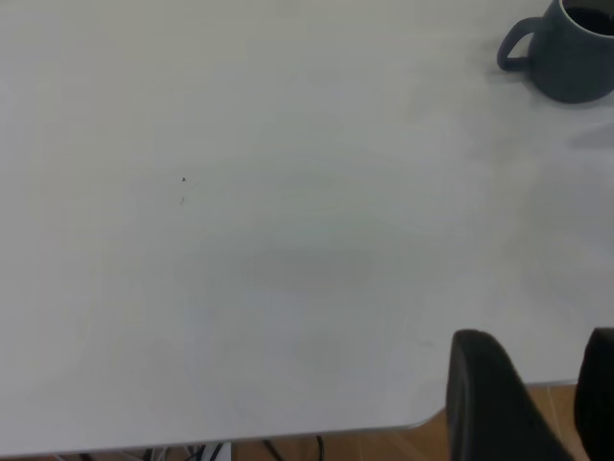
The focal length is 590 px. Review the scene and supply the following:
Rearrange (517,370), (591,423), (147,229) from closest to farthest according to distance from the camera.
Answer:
1. (591,423)
2. (517,370)
3. (147,229)

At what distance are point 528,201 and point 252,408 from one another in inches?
11.71

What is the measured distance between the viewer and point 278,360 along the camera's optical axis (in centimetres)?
47.2

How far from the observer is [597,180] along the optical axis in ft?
1.749

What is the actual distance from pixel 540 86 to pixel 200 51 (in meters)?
0.340

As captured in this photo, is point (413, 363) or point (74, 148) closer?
point (413, 363)

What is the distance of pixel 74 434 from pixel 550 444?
0.447 meters

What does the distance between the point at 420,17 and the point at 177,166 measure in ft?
0.977

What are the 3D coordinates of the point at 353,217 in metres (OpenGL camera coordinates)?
(0.036, 0.018, -0.524)

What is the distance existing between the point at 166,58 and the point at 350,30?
192 mm

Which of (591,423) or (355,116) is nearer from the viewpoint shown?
(591,423)

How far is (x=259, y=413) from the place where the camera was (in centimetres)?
45.6

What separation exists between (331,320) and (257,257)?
0.279 feet

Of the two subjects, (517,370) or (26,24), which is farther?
(26,24)

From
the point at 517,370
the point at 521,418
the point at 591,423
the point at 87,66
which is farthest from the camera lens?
the point at 87,66

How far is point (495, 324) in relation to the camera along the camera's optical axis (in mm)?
480

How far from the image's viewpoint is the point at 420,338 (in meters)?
0.476

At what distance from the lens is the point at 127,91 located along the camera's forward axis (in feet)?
1.931

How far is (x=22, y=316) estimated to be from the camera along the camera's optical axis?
19.42 inches

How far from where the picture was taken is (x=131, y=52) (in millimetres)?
609

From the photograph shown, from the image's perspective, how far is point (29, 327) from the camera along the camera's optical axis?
0.489 m

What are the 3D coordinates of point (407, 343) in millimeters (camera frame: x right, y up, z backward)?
(76, -86, -475)

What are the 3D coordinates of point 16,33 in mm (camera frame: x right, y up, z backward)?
(-312, 216, -624)
